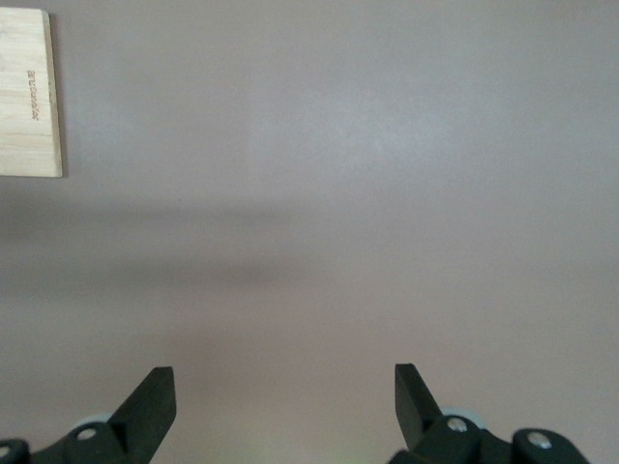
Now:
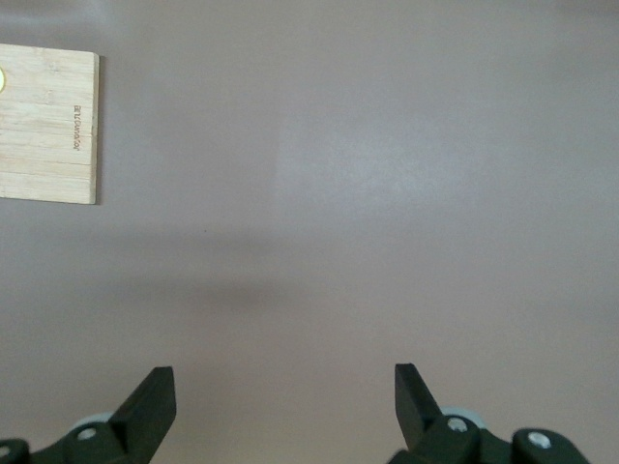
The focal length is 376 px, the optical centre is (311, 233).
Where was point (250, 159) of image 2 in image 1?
[220, 122]
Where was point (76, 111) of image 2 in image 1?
[30, 77]
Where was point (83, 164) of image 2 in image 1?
[45, 135]
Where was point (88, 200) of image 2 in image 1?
[54, 173]
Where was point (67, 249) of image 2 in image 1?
[38, 226]
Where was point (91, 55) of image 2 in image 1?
[39, 13]
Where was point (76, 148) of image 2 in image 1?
[35, 117]
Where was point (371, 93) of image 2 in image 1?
[347, 42]
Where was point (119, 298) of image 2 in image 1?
[97, 273]
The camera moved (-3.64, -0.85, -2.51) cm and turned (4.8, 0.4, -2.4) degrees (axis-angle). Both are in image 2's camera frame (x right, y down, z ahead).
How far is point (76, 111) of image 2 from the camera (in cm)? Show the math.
In image 1: (30, 77)
Lens distortion: small
Corrected for the turn = (30, 77) rotated by (-4.8, -0.4, 2.4) degrees = (41, 101)
Disparity in x = 41 − 76 = -35 px
Pixels from centre = 41 − 311 = -270 px
Depth = (focal length × move right − pixels from centre × move ahead) ÷ disparity = (376 × (-3.64) − (-270) × (-2.51)) ÷ (-35) = (-1368.64 − 677.7) ÷ (-35) = -2046.34 ÷ (-35) = 58.5 cm
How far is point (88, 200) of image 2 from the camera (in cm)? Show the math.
In image 1: (54, 173)
Lens distortion: small
Corrected for the turn = (54, 173) rotated by (-4.8, -0.4, 2.4) degrees = (55, 194)
Disparity in x = 55 − 88 = -33 px
Pixels from centre = 55 − 311 = -256 px
Depth = (focal length × move right − pixels from centre × move ahead) ÷ disparity = (376 × (-3.64) − (-256) × (-2.51)) ÷ (-33) = (-1368.64 − 642.56) ÷ (-33) = -2011.2 ÷ (-33) = 60.9 cm
